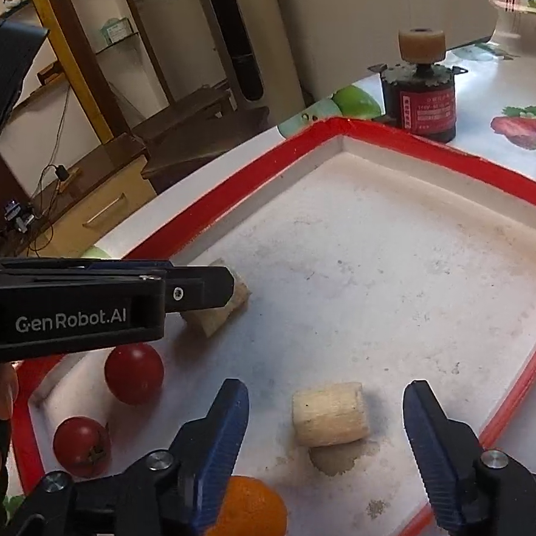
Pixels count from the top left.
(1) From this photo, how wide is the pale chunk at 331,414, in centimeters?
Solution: 2.8
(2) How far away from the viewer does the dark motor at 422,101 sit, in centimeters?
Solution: 23.9
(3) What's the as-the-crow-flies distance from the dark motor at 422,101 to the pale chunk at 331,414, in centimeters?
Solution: 22.2
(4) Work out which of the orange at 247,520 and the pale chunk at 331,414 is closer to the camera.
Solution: orange
